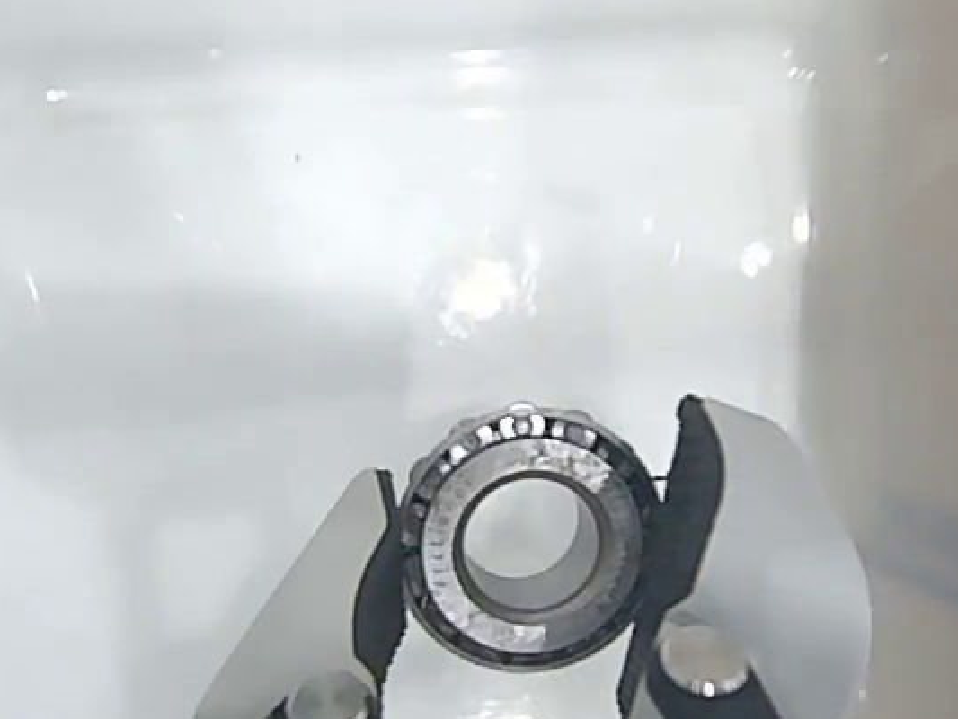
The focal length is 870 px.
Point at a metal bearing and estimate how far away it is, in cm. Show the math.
Pixel: (541, 619)
Opposite edges: (499, 665), (547, 411)
Apparent size = √((547 - 499)² + (665 - 411)²) = 258 px
Physical size ≈ 3.6 cm
Distance from the camera = focal length × physical size / apparent size = 870 × 3.6 / 258 = 12.1 cm
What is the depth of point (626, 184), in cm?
15.0
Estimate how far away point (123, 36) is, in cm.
14.0
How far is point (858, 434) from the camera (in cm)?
14.8
